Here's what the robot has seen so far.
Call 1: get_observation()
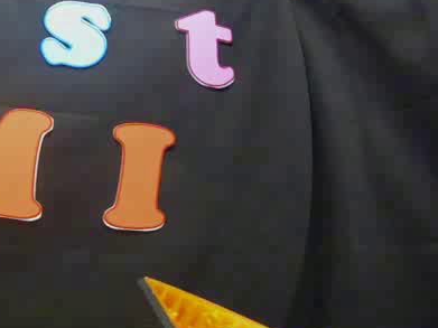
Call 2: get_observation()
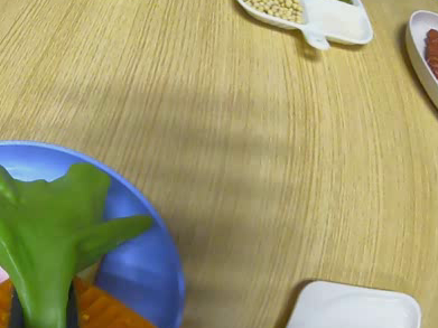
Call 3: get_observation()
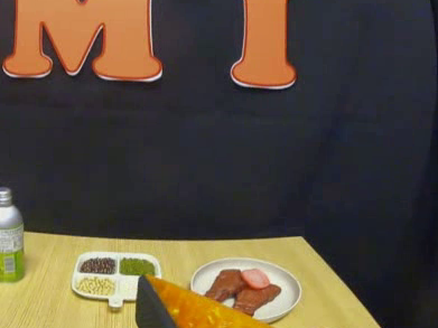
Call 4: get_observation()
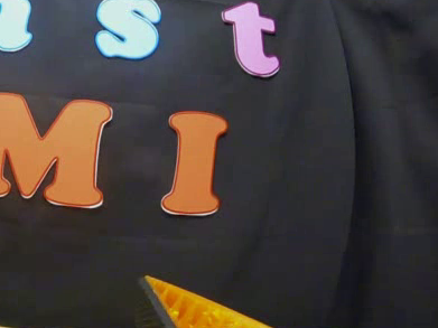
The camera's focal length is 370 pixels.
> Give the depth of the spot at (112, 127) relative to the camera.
around 932 millimetres
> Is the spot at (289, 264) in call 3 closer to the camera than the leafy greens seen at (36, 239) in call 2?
no
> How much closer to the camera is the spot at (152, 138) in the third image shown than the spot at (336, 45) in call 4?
416 millimetres
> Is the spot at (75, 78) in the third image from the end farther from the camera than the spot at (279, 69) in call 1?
no
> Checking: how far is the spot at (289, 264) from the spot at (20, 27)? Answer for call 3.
around 842 millimetres
